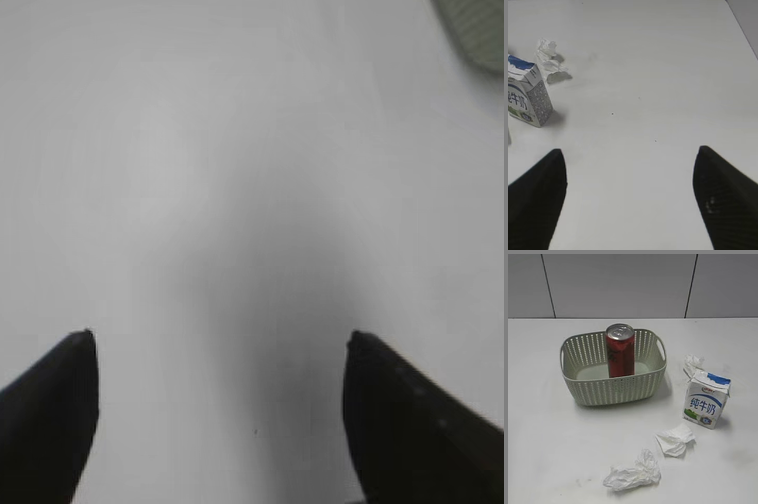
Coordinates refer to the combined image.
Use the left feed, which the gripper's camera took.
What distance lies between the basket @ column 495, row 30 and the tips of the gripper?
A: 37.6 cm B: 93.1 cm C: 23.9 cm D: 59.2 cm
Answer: C
